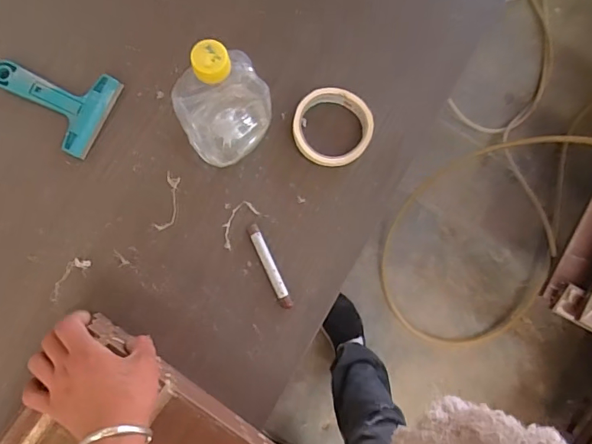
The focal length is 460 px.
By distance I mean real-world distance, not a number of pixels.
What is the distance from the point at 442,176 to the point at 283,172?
2.434 ft

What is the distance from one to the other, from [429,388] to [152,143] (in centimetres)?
92.5

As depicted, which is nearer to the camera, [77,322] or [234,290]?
[77,322]

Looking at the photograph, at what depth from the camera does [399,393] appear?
1.15 meters

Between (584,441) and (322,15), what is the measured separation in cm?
95.2

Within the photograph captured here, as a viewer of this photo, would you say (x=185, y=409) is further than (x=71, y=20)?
No

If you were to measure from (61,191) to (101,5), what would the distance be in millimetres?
235

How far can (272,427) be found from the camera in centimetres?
115.7

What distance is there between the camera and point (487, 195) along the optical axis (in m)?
1.20

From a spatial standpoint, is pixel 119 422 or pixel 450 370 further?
pixel 450 370

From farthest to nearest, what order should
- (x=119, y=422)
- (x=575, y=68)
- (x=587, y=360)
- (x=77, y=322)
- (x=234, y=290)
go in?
(x=575, y=68) > (x=587, y=360) > (x=234, y=290) > (x=77, y=322) > (x=119, y=422)

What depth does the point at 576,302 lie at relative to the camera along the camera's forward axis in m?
0.84

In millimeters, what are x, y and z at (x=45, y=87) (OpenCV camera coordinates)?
(-295, -159, 545)

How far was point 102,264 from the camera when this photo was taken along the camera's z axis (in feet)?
1.75

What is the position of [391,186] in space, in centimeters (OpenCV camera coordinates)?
(11.5, -4.3, 56.0)

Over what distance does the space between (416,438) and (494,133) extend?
945 mm

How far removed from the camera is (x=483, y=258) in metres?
1.20

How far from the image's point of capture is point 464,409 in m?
0.47

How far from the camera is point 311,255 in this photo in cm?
54.3

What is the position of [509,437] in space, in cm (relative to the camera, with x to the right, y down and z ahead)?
(20.2, 20.4, 43.8)

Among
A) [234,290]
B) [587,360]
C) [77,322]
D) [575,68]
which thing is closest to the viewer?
[77,322]

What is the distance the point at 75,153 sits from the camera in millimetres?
538

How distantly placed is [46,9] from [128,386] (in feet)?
1.51
